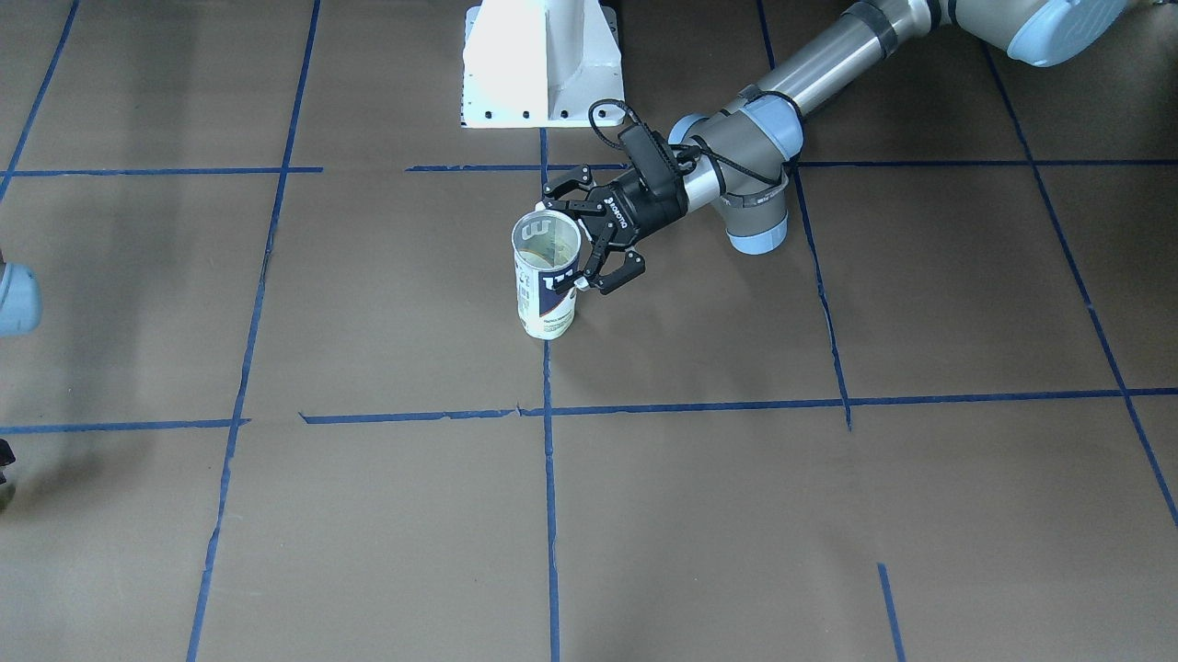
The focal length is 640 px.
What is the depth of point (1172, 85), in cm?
113.3
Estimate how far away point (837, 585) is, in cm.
76.0
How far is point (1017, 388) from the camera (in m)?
0.880
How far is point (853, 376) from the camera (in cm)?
87.8
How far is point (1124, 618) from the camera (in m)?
0.760
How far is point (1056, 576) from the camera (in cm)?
77.6
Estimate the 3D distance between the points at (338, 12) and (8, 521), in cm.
90.1
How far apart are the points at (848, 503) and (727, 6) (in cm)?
89.2
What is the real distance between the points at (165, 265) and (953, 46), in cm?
134.4
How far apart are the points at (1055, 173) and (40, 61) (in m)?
1.658
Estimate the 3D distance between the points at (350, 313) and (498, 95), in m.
0.432
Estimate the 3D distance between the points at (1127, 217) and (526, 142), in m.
0.966
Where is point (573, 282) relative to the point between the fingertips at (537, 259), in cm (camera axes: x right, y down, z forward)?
4.1, 2.8, -1.8
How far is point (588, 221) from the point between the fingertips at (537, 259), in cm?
7.2
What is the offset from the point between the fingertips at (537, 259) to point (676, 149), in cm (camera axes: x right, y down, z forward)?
15.5, -11.9, -2.3
